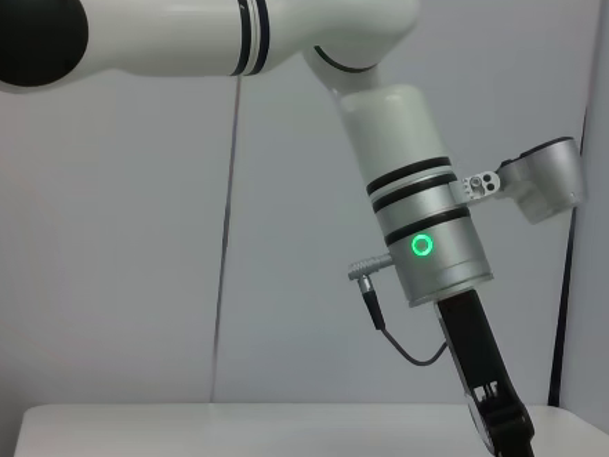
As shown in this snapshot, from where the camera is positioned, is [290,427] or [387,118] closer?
[387,118]

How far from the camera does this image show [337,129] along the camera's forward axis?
88.2cm

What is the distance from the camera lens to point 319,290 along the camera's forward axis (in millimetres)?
904

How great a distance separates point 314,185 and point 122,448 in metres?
0.32

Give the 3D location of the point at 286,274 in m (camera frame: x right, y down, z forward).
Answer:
(-0.019, 0.049, 0.892)

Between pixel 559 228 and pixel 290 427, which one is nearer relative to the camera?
pixel 290 427

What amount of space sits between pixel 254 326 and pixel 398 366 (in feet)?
0.57

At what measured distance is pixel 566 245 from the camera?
0.98 m

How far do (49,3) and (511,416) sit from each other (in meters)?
0.34

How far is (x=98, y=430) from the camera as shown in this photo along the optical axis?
784mm

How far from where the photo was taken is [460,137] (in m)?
0.92

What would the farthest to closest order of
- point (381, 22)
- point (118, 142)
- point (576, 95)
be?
point (576, 95) → point (118, 142) → point (381, 22)

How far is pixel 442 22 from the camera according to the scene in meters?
0.89

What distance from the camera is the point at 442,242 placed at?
1.649 ft

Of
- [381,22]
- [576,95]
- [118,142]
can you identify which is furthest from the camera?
[576,95]

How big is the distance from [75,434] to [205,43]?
0.45 meters

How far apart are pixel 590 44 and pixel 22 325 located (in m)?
0.68

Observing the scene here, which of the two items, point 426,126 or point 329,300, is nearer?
point 426,126

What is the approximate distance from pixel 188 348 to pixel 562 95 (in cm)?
50.3

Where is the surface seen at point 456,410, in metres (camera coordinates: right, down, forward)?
(0.170, 0.204, 0.935)

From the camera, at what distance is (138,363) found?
86.3 cm

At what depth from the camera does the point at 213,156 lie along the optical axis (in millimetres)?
854

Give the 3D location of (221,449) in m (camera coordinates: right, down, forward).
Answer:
(-0.073, 0.197, 0.760)
